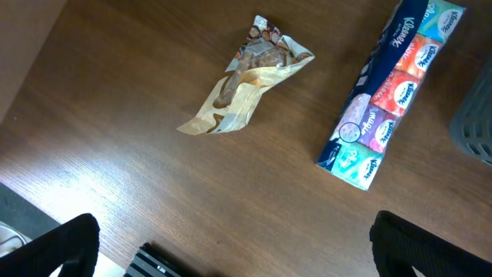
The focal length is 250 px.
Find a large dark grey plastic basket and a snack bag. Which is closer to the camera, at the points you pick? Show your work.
Large dark grey plastic basket: pixel (470, 128), depth ~ 30.5 cm
Snack bag: pixel (272, 57), depth ~ 34.2 cm
Depths: 30.5 < 34.2
Answer: large dark grey plastic basket
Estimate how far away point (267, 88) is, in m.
0.377
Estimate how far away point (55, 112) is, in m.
0.448
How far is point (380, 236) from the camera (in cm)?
8.8
